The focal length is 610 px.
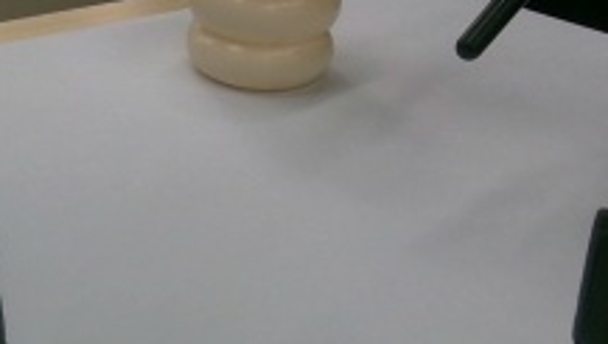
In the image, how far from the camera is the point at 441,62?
0.489 metres

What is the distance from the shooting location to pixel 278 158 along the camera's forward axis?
341 mm

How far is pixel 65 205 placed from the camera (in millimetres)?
280

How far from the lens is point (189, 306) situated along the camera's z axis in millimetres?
238

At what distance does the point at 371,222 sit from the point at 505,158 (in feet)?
0.376

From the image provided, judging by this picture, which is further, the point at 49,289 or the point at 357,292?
the point at 357,292

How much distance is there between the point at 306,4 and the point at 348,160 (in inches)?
4.24

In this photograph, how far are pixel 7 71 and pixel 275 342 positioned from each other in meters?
0.284

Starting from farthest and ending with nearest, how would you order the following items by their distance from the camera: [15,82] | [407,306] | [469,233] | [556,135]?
1. [556,135]
2. [15,82]
3. [469,233]
4. [407,306]

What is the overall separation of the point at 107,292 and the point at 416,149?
0.669 feet

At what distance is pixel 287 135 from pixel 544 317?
6.72 inches

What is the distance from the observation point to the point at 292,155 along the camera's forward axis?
1.137 feet

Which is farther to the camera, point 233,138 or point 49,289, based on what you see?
point 233,138

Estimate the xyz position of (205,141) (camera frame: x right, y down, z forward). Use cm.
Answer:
(-5.7, -1.8, 34.7)

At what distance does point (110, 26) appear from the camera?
0.481m

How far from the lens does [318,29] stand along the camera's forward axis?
0.401m

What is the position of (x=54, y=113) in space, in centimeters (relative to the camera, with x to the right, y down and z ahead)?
(-15.0, -3.6, 35.2)

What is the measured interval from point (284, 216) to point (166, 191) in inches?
2.38

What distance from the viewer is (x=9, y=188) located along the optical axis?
0.935ft

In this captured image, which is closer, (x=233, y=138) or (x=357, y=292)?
(x=357, y=292)

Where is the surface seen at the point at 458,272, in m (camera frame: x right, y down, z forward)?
(0.067, 0.045, 0.278)

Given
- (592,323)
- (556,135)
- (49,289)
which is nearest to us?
(592,323)

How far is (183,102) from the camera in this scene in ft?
1.266
